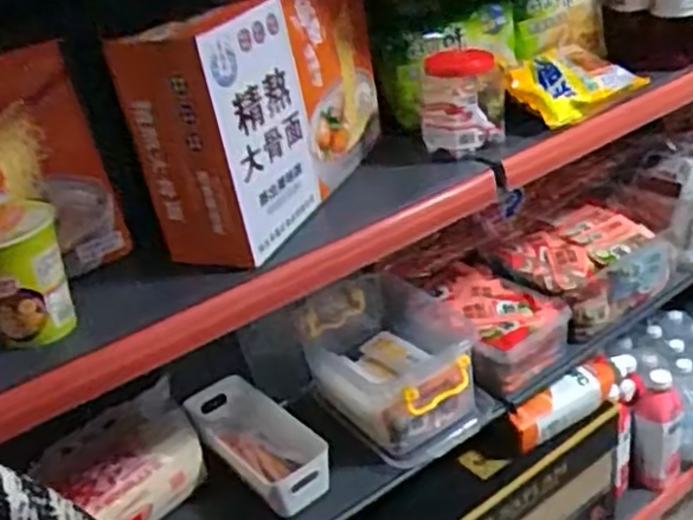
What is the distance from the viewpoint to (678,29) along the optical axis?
1.231m

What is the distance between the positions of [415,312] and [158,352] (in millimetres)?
546

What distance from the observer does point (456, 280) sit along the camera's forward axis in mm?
1301

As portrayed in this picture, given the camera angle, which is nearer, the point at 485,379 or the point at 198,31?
the point at 198,31

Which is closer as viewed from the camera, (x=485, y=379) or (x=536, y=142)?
(x=536, y=142)

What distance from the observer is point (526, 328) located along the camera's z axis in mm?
1176

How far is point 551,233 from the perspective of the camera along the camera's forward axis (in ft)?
4.509

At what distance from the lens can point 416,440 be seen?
110.2 cm

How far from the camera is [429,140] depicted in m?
1.009

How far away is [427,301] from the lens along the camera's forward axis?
1251 mm

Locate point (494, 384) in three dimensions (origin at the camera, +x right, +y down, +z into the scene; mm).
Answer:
(223, 187, 1179)

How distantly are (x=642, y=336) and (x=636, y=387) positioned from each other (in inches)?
7.80

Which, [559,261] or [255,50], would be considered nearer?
[255,50]

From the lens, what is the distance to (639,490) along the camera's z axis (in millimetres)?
1452

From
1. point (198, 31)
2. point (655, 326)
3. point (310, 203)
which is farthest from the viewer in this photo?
point (655, 326)

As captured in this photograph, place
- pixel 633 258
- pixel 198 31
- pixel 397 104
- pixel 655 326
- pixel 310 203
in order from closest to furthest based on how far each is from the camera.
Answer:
pixel 198 31 < pixel 310 203 < pixel 397 104 < pixel 633 258 < pixel 655 326

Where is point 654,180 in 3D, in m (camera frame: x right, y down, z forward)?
(0.560, -0.145, 1.426)

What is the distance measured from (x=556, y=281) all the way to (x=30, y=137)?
2.601ft

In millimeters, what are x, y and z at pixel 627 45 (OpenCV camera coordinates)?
(436, -333, 1232)

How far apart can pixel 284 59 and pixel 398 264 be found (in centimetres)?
47.8

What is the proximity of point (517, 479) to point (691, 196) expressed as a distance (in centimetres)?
60.4

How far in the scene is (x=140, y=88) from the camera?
74.9 centimetres

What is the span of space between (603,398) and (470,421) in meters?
0.296
